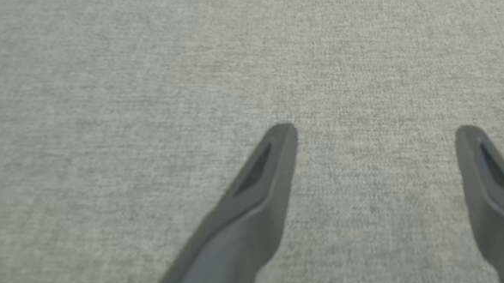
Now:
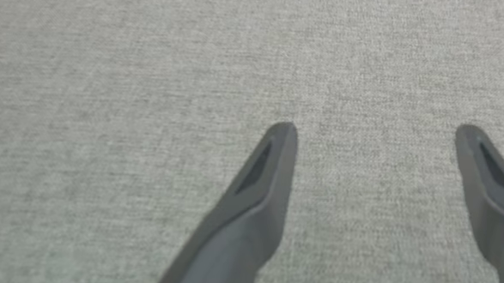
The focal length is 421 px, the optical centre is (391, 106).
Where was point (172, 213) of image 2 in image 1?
out of view
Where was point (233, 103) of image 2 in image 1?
[120, 159]
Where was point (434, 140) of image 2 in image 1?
[352, 186]
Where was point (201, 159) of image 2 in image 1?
[77, 231]
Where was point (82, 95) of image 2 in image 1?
out of view
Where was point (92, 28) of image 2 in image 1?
out of view
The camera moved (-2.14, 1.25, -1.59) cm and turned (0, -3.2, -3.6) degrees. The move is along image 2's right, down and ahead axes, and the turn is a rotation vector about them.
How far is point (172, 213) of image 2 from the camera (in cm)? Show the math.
Match in image 1: out of view, so can't triangulate
Depth by eye ≈ 12.2 cm
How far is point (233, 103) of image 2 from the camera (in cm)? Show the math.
Match in image 1: (120, 159)
Lens distortion: small
Corrected for the turn = (120, 159) rotated by (0, 3.2, 3.6) degrees = (149, 141)
Parallax in x = 149 - 233 = -84 px
Pixels from centre = 149 - 391 = -242 px
Depth = (focal length · move right - pixels from centre · move ahead) / parallax = (421 · (-2.14) - (-242) · (-1.59)) / (-84) = (-900.94 - 384.78) / (-84) = -1285.72 / (-84) = 15.3 cm
